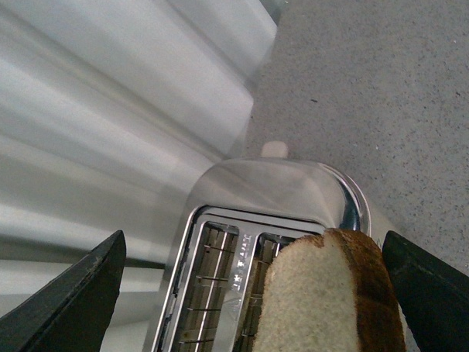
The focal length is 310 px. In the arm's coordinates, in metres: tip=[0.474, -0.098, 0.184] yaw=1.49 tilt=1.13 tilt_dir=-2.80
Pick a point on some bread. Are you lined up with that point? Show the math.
Bread: pixel (330, 301)
Where the gripper would land, going straight down: (297, 253)
Offset right in the image ≈ 0.017 m
Offset up in the image ≈ -0.019 m
Image right, in the arm's axes = (cos(yaw), sin(yaw)) = (cos(1.49), sin(1.49)) = (0.081, 0.997)
Image up, in the arm's axes = (-sin(yaw), cos(yaw)) = (-0.997, 0.081)
Move = offset right * image right + offset up * image up = 0.017 * (0.081, 0.997) + (-0.019) * (-0.997, 0.081) = (0.020, 0.015) m
New position = tip + move = (0.474, -0.098) + (0.020, 0.015) = (0.494, -0.083) m
Length of the move = sqrt(0.020^2 + 0.015^2) = 0.025 m
Lined up (within 0.02 m)? 0.025 >= 0.02, so no
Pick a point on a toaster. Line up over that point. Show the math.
Toaster: pixel (249, 206)
Where the gripper would land, going straight down: (297, 253)
Offset right in the image ≈ -0.069 m
Offset up in the image ≈ 0.051 m
Image right, in the arm's axes = (cos(yaw), sin(yaw)) = (cos(1.49), sin(1.49)) = (0.081, 0.997)
Image up, in the arm's axes = (-sin(yaw), cos(yaw)) = (-0.997, 0.081)
Move = offset right * image right + offset up * image up = -0.069 * (0.081, 0.997) + 0.051 * (-0.997, 0.081) = (-0.056, -0.065) m
New position = tip + move = (0.474, -0.098) + (-0.056, -0.065) = (0.418, -0.163) m
Length of the move = sqrt((-0.056)^2 + (-0.065)^2) = 0.086 m
Lined up before the move (within 0.02 m)? 0.086 >= 0.02, so no
